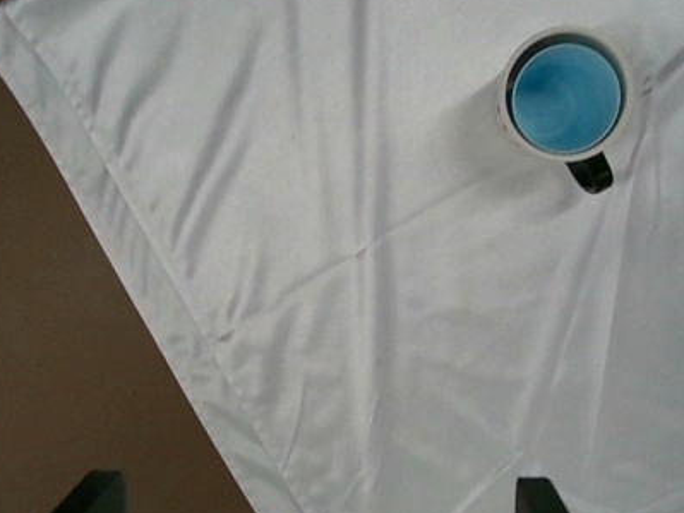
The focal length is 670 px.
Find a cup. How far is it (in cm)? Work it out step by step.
Position in the image: (566, 84)
Opposite edges: (513, 57), (617, 130)
Apparent size = √((617 − 513)² + (130 − 57)²) = 127 px
True size ≈ 9.1 cm
Depth = focal length × true size ÷ apparent size = 670 × 9.1 ÷ 127 = 48.0 cm
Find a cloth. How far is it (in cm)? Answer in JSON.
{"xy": [402, 321], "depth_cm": 58.9}
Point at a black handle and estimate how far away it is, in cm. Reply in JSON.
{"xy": [592, 172], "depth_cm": 51.1}
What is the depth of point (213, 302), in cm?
60.1
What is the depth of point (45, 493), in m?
0.640
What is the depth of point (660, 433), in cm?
58.3
